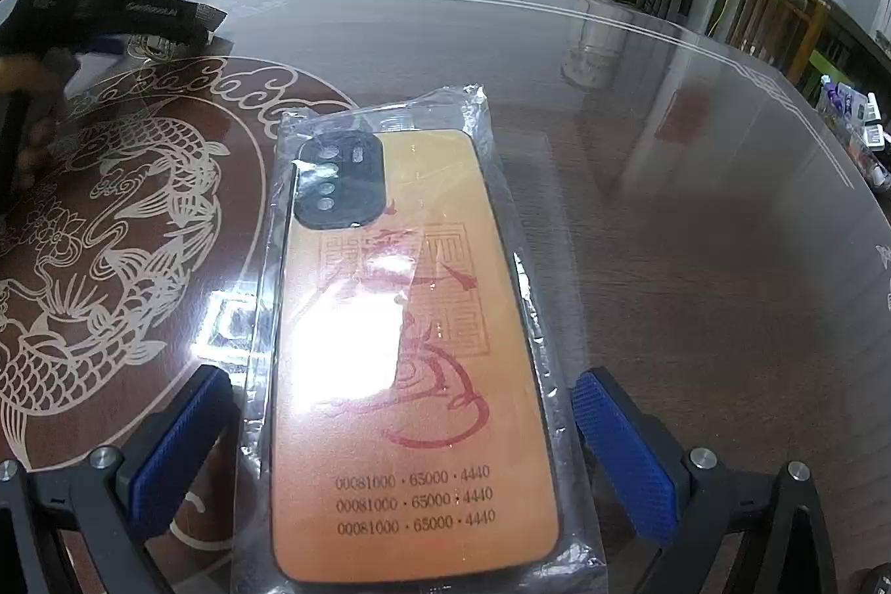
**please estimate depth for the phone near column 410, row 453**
8.7 centimeters

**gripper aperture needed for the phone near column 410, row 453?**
6.9 centimeters

